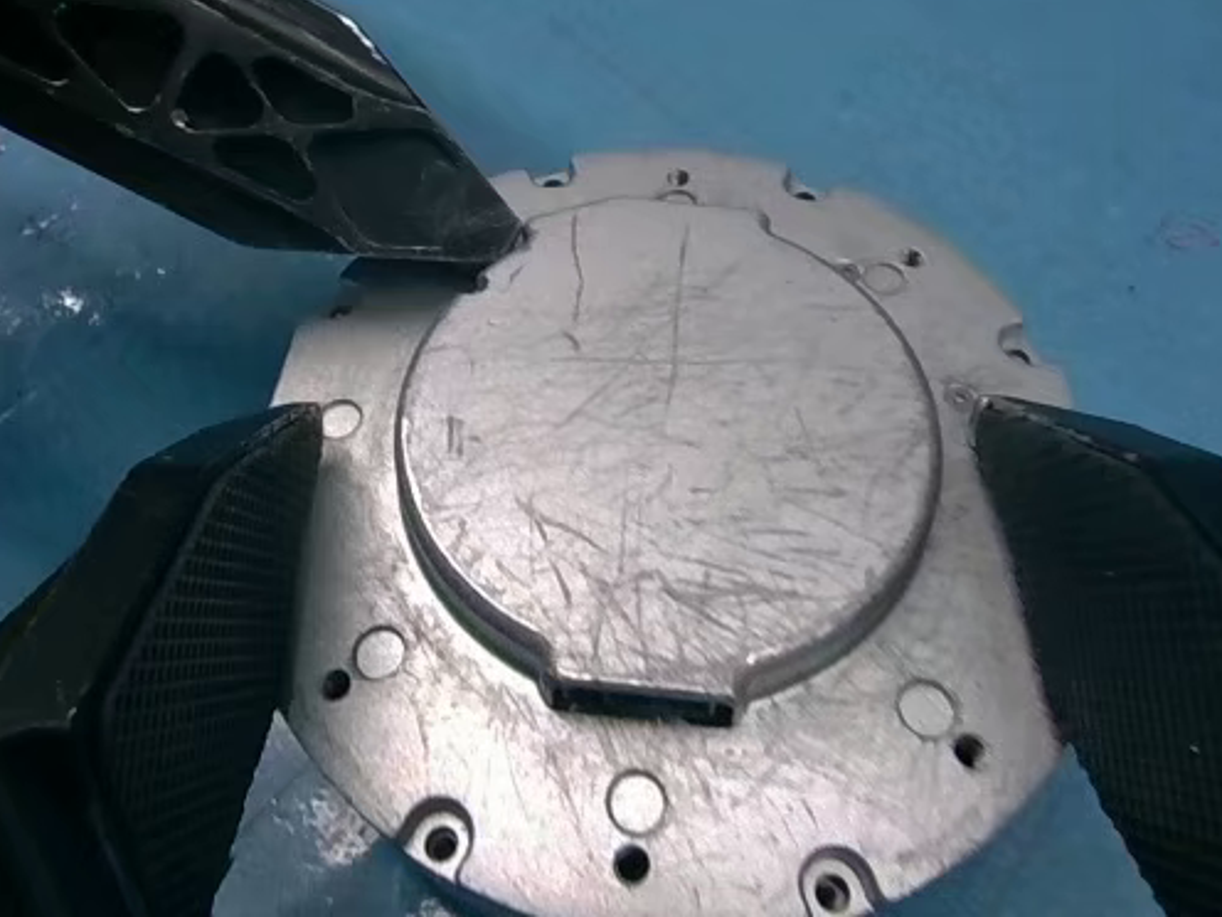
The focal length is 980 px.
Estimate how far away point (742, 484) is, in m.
0.095
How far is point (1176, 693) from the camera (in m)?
0.070
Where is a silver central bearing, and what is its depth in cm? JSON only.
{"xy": [661, 639], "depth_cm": 8.5}
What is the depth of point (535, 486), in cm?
9.6
